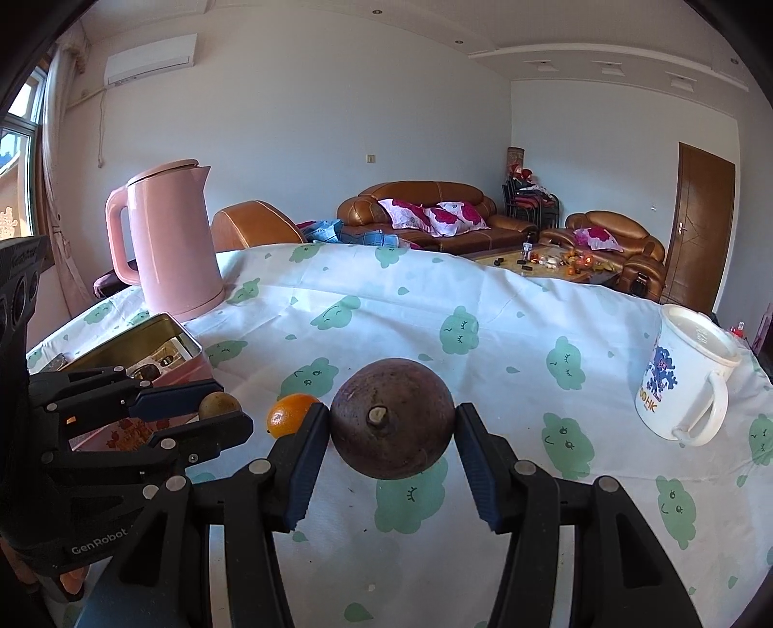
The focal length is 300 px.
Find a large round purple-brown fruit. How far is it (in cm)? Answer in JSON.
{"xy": [392, 419], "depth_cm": 9.8}
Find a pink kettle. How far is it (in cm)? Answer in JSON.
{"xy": [168, 241], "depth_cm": 31.0}
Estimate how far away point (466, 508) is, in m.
0.148
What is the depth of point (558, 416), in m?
0.207
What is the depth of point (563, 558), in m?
0.109
